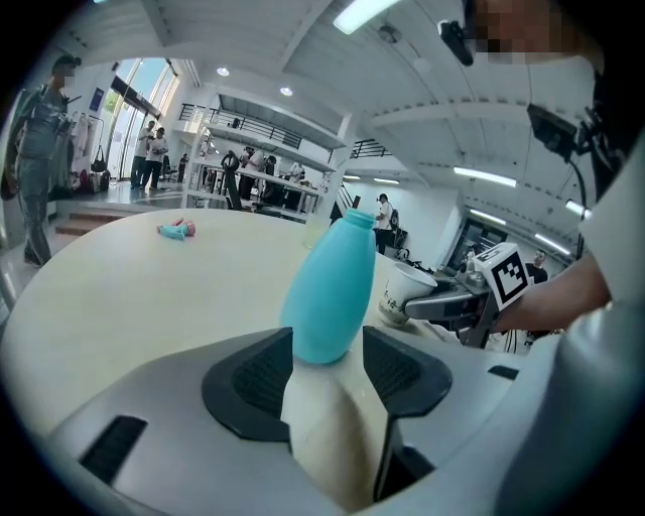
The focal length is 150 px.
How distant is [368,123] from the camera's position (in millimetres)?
2397

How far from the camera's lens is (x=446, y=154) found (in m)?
2.400

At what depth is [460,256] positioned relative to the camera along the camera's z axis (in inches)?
207.63

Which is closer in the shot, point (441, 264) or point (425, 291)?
point (425, 291)

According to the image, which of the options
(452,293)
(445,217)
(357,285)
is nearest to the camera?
(357,285)

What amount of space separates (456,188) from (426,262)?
2514 millimetres

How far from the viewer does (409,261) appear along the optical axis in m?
4.767

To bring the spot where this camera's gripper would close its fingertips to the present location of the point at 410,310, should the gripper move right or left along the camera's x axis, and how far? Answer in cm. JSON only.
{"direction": "right", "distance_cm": 10.5}

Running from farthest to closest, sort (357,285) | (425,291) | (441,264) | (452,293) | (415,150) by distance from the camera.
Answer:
(441,264) > (415,150) > (425,291) > (452,293) > (357,285)

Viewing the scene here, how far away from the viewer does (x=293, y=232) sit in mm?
587

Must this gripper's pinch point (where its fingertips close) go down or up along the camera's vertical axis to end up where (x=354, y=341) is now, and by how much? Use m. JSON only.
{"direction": "down", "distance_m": 0.054}

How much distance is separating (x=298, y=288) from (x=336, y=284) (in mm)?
33

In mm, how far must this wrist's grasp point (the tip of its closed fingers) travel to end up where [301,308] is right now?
33

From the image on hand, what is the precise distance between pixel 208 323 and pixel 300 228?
601 mm

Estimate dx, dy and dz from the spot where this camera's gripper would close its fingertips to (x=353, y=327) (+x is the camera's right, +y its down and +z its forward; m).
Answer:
(0.016, 0.009, 0.018)

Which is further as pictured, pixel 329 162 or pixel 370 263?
pixel 329 162

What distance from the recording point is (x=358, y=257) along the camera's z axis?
114mm

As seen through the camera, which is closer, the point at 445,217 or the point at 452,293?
the point at 452,293

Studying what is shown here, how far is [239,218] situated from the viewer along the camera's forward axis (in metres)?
0.530

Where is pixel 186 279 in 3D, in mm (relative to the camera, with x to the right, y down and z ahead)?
(-193, 32, 167)

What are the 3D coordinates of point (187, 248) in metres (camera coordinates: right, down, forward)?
(-0.261, -0.016, 0.230)

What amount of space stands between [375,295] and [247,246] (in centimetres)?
30.9

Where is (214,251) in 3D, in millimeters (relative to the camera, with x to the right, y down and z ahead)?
(-217, -10, 257)

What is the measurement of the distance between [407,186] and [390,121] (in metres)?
3.149

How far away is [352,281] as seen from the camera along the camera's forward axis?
11.6 centimetres

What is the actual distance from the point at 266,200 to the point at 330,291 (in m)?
2.906

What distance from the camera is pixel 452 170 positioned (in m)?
2.779
